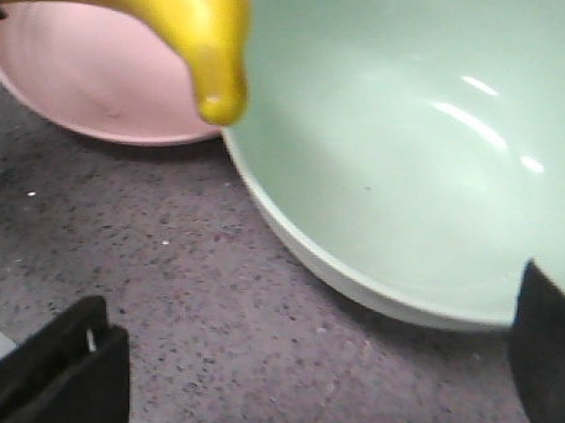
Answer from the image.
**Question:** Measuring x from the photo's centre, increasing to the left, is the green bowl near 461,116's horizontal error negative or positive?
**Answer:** negative

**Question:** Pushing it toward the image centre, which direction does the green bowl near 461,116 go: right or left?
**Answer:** left

